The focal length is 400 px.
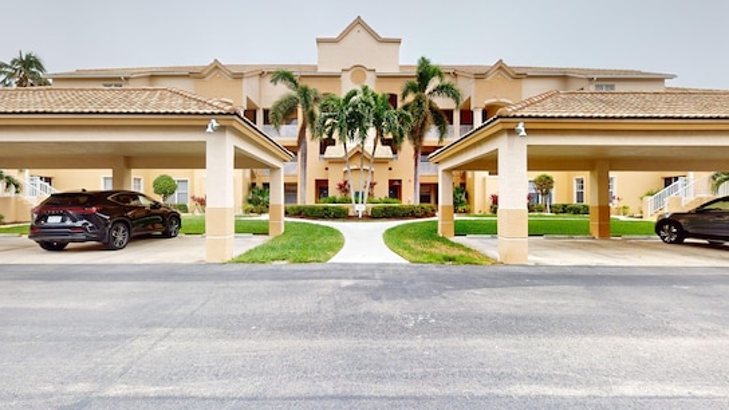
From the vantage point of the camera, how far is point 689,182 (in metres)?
23.9

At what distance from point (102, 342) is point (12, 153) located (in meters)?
12.5

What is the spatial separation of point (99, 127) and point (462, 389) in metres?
9.92

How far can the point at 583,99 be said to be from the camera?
10821 mm

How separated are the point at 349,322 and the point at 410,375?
1602mm

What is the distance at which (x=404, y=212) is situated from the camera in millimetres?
22994

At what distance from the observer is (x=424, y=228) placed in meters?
17.4

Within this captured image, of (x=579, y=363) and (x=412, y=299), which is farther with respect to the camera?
(x=412, y=299)

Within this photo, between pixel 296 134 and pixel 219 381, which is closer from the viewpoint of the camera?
pixel 219 381

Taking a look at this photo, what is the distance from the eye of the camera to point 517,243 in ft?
31.6

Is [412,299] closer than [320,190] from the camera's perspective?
Yes

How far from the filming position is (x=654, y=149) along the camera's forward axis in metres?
11.0

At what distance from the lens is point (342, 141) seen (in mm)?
22770

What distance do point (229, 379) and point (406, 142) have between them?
29245 millimetres

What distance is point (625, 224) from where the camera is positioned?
2112 centimetres

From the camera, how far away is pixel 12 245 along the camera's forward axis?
12282 mm

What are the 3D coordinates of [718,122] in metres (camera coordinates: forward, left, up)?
(9.51, -8.30, 1.93)

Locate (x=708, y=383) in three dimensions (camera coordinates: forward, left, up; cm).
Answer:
(367, -308, -160)

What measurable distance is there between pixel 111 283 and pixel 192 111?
414 centimetres

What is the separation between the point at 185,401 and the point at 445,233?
13.4 metres

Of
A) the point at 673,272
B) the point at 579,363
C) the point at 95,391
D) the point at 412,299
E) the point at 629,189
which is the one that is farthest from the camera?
the point at 629,189

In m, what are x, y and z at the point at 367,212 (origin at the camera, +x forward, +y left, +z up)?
(23.64, -0.19, -0.43)

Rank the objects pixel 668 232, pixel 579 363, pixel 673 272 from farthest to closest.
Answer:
pixel 668 232
pixel 673 272
pixel 579 363
